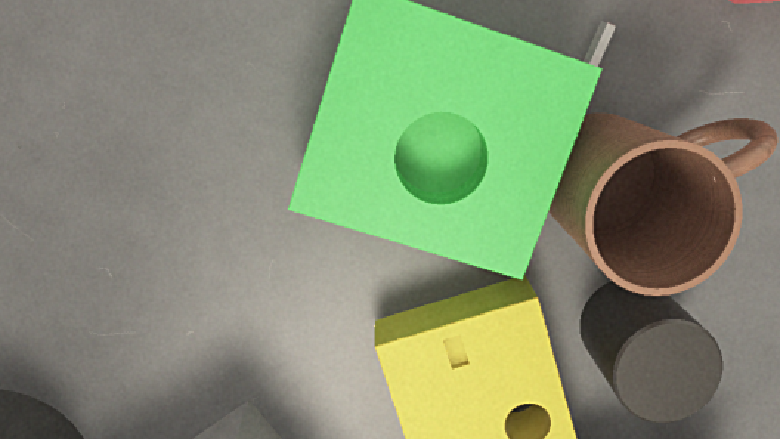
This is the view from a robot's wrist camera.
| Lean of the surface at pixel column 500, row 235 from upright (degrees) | 90 |
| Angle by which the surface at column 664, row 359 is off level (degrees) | 0 |
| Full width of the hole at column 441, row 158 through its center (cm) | 4.1 |
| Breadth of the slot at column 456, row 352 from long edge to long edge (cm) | 0.9 |
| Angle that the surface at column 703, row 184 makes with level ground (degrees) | 90 |
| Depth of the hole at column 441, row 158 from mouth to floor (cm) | 2.1 |
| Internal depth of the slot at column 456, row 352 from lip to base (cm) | 0.4 |
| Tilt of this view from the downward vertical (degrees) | 16 |
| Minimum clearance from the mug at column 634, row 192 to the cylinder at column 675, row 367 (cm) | 2.8 |
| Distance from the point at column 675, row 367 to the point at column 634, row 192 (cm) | 9.0 |
